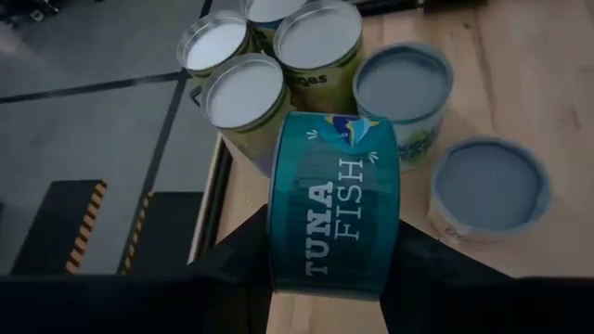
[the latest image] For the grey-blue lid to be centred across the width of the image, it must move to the left.
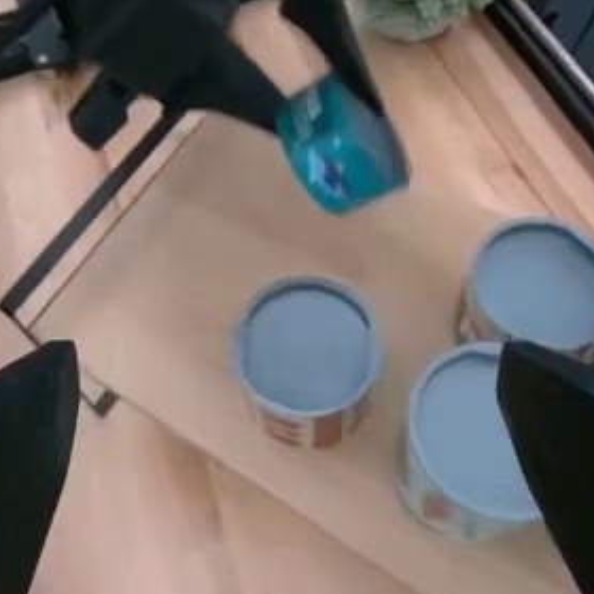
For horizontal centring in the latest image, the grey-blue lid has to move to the left.
